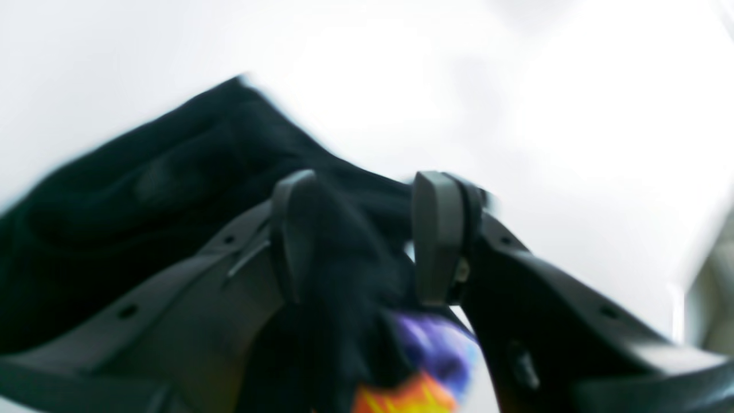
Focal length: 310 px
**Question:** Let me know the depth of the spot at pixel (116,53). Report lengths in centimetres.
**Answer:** 17.8

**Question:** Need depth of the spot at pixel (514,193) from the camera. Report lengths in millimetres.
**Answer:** 241

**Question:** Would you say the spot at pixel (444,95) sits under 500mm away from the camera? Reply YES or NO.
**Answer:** YES

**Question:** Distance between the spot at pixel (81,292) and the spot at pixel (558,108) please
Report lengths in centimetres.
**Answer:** 34.6

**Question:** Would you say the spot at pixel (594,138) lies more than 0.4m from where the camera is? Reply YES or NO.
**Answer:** NO

